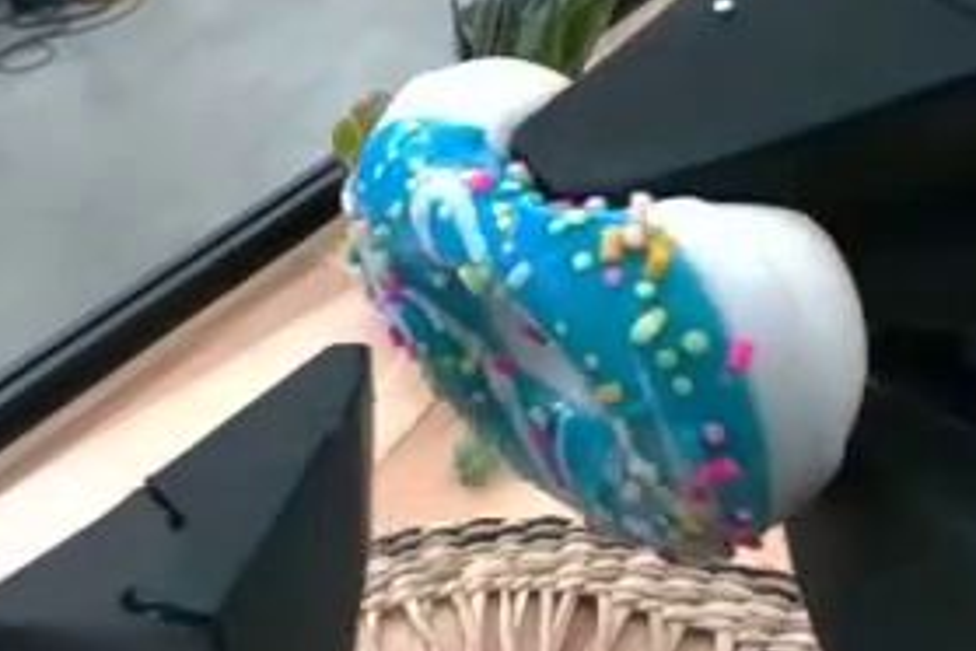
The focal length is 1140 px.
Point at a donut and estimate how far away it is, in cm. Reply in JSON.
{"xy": [631, 334], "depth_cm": 8.3}
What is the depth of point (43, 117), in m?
2.442
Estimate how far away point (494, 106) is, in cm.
9.6
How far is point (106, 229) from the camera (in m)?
2.057
